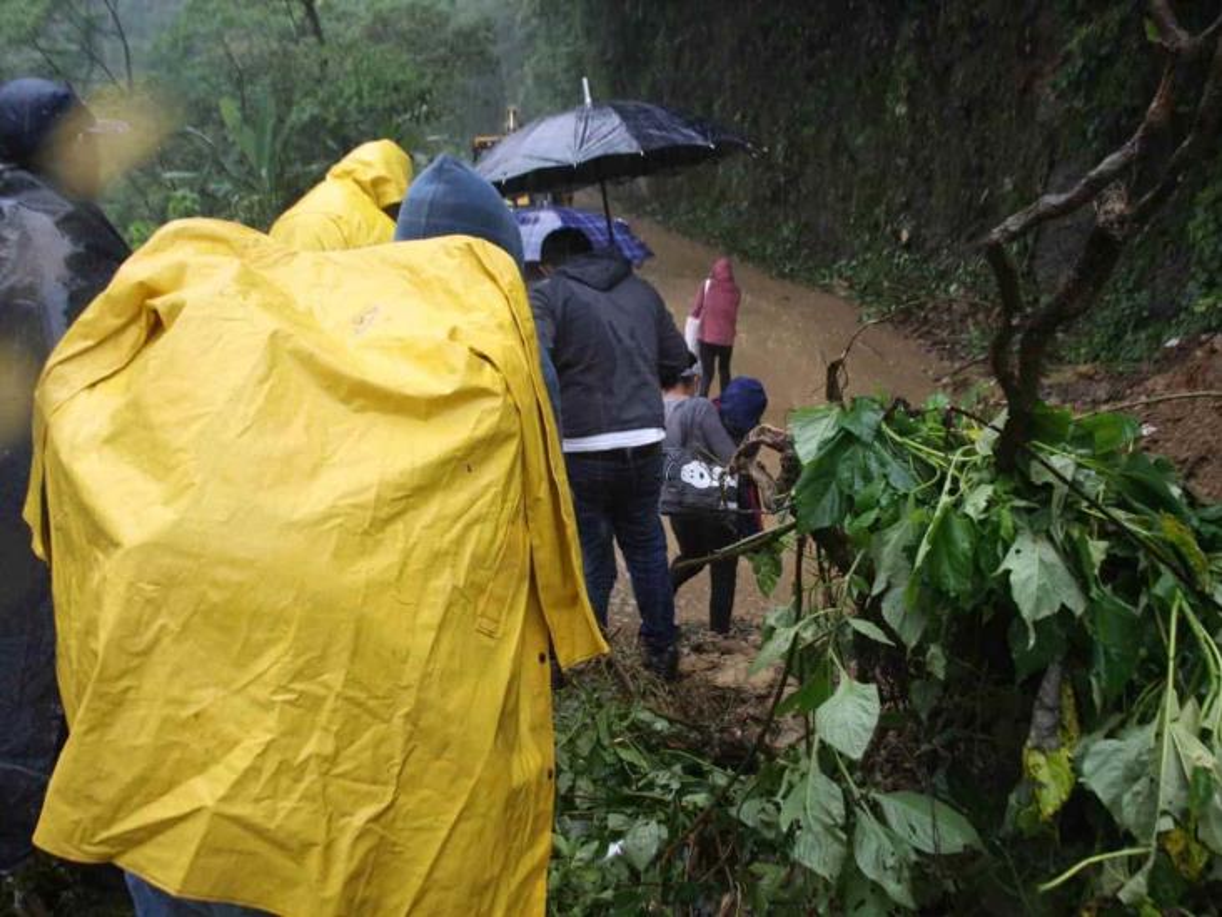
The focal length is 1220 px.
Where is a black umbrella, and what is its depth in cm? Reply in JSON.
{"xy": [603, 147], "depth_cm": 449.4}
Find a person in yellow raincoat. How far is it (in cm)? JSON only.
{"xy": [311, 578], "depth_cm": 191.2}
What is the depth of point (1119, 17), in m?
5.858
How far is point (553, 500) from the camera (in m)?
2.128
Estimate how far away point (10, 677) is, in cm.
249.8
